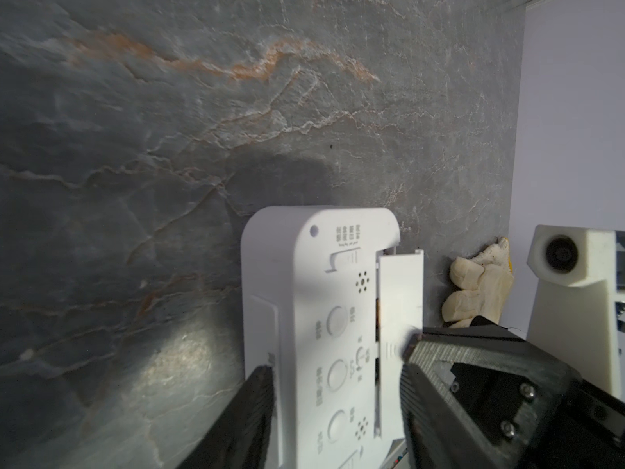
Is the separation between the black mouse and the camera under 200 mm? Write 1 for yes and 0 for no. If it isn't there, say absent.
absent
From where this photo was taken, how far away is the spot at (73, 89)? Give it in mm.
90 mm
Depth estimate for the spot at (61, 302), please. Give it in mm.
92 mm
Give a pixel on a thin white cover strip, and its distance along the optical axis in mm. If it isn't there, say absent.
(399, 291), 129 mm
